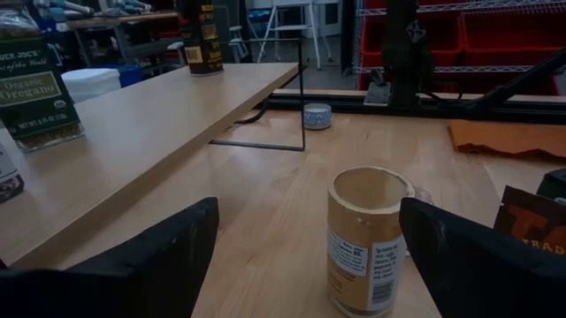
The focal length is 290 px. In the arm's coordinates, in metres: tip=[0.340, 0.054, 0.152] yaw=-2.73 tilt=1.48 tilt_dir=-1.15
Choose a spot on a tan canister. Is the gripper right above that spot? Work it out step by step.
Tan canister: pixel (370, 238)
Going straight down, the gripper lands: below the image
Error right in the image ≈ 0.042 m
Error up in the image ≈ 0.057 m
Image right, in the arm's axes = (cos(yaw), sin(yaw)) = (cos(-2.73), sin(-2.73)) = (-0.916, -0.400)
Image up, in the arm's axes = (-sin(yaw), cos(yaw)) = (0.400, -0.916)
Move = error right · image right + error up · image up = 0.042 · (-0.916, -0.400) + 0.057 · (0.400, -0.916) = (-0.016, -0.069) m
Target = tip + move = (0.340, 0.054) + (-0.016, -0.069) = (0.324, -0.015) m
Distance to move = √((-0.016)² + (-0.069)²) = 0.071 m
Lined up (within 0.02 m)? 0.071 ≥ 0.02, so no
